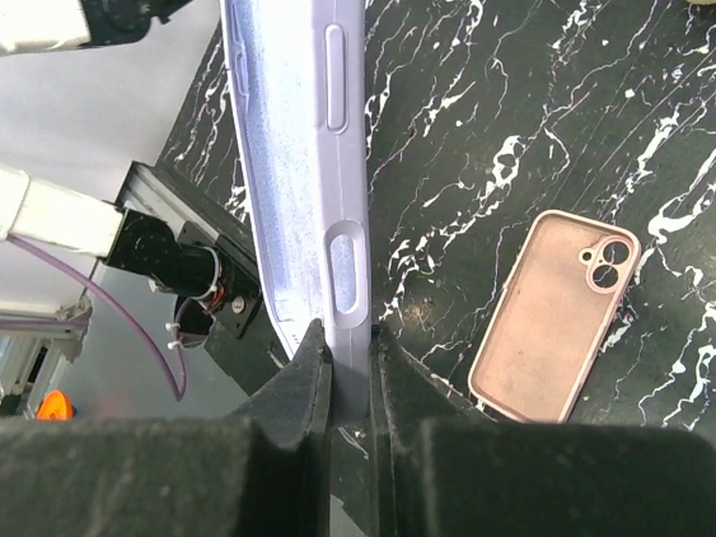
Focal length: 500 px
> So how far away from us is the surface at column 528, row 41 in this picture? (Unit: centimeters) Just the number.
41.2
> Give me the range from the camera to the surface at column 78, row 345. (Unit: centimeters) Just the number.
82.8
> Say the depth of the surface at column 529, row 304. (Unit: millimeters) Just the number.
369
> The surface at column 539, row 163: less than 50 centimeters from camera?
Yes
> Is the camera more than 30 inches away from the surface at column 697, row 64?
No
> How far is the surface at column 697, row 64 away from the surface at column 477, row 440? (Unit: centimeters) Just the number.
39.6
